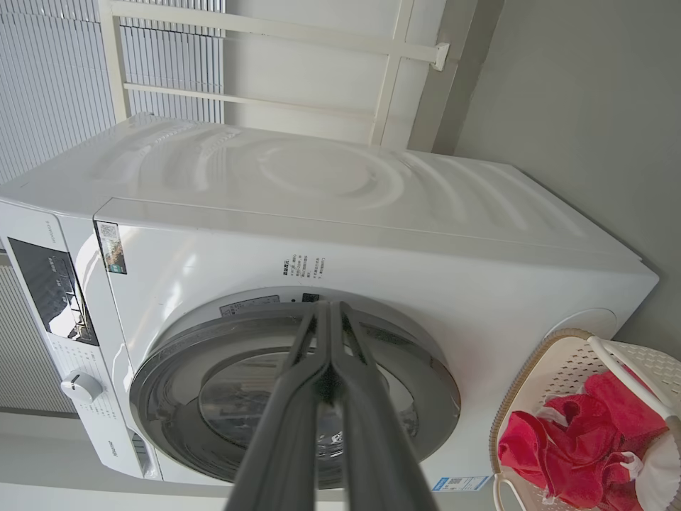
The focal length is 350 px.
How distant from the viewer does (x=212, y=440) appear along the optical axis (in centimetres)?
58.2

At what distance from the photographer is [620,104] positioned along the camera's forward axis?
21.65 inches

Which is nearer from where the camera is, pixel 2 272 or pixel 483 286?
pixel 483 286

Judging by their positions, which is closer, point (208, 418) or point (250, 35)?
point (208, 418)

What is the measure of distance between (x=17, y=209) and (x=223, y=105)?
0.957 meters

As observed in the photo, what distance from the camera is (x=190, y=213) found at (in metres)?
0.399

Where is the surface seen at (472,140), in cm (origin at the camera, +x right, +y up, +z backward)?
(38.5, 33.7, -103.7)

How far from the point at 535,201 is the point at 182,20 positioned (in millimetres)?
1074

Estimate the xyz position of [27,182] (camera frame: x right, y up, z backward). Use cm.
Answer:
(-38.6, 9.1, -39.4)

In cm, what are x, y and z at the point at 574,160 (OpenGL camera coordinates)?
(42.0, 17.1, -64.0)

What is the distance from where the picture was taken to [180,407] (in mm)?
516

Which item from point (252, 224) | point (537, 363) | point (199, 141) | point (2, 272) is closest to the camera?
point (252, 224)

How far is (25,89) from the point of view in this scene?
1102mm

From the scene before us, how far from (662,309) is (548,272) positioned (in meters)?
0.175

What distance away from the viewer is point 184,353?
41.2 centimetres

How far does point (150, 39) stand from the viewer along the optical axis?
1063 millimetres

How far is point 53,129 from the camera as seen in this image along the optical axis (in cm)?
117.8

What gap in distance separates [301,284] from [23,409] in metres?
2.501

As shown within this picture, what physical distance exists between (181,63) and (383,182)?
3.137 feet

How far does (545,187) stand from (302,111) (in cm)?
82.2

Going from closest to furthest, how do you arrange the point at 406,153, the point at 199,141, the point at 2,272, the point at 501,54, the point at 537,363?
the point at 537,363 → the point at 199,141 → the point at 406,153 → the point at 501,54 → the point at 2,272

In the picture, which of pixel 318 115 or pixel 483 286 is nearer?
pixel 483 286

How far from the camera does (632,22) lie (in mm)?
530
